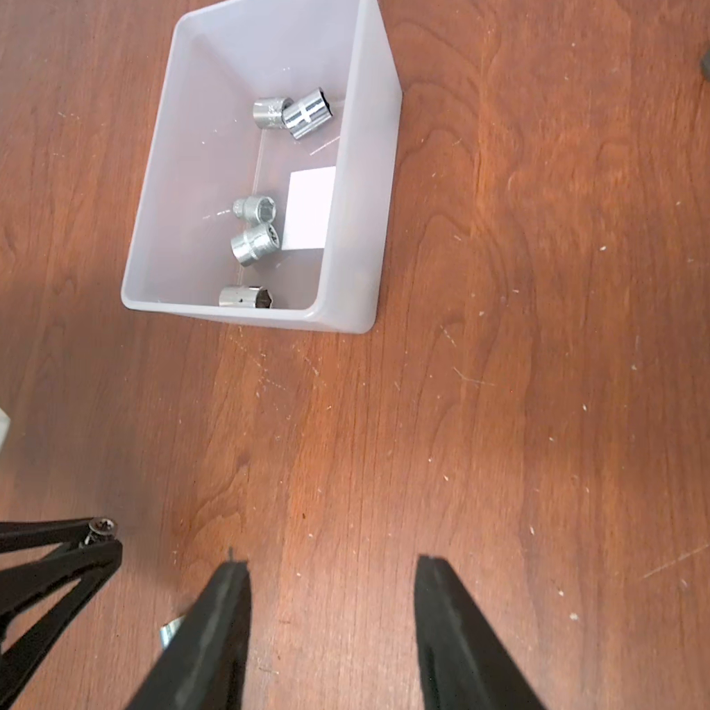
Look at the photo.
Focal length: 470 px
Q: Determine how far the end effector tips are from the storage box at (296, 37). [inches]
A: 9.4 inches
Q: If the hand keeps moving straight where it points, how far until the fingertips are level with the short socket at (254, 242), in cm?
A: 19.5 centimeters
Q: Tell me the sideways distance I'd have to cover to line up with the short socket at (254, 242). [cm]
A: 4.9 centimeters left
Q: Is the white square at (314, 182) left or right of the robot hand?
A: left
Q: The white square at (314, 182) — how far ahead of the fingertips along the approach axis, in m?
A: 0.214 meters
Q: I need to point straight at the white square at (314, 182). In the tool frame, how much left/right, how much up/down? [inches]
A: 0.6 inches left / 1.4 inches up
